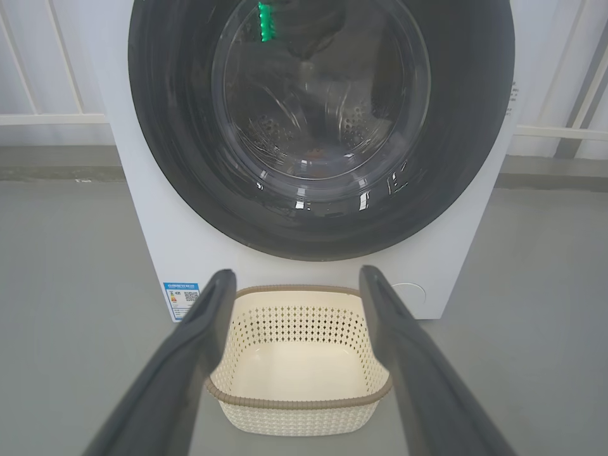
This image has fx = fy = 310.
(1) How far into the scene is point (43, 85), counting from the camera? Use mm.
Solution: The depth is 1040 millimeters.
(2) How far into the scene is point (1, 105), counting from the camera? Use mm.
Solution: The depth is 1076 millimeters.
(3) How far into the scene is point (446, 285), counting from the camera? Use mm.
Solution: The depth is 613 millimeters.
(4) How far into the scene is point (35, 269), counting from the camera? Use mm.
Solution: The depth is 779 millimeters.
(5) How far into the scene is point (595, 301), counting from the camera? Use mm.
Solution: The depth is 741 millimeters.
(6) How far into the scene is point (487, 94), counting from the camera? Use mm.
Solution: The depth is 384 millimeters.
